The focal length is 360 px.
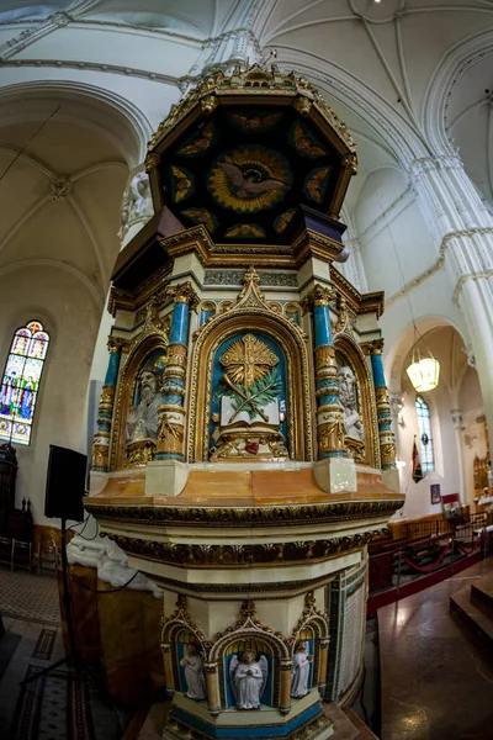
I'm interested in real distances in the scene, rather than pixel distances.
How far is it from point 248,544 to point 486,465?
15979 mm

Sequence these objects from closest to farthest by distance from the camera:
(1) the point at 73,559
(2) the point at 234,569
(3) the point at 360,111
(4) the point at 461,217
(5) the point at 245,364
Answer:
(2) the point at 234,569 < (5) the point at 245,364 < (1) the point at 73,559 < (4) the point at 461,217 < (3) the point at 360,111

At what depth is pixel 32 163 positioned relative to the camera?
9.42 metres

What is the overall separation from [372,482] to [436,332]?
43.2ft

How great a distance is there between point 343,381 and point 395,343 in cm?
864

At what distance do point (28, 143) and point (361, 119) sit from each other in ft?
30.1

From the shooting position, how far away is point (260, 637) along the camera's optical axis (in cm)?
206

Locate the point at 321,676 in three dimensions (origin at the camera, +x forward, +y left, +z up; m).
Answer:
(2.30, -0.48, -1.98)

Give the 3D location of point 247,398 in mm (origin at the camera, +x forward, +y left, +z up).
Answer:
(2354, -4, -191)

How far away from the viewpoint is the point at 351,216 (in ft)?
40.4

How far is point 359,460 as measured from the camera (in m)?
2.64

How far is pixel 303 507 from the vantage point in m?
1.85

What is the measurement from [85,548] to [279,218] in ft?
12.9

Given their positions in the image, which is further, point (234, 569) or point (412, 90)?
point (412, 90)

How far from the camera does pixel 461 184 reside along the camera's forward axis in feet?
28.9

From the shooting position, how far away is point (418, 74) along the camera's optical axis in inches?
425

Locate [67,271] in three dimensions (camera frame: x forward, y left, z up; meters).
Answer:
(12.67, 6.38, 3.48)

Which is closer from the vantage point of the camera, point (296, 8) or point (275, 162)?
point (275, 162)

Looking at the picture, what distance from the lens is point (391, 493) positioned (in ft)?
7.90

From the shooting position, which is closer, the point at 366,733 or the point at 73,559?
the point at 366,733

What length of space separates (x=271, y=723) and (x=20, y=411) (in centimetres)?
1224

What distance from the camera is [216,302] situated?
265cm

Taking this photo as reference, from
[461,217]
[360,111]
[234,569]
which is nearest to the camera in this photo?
[234,569]
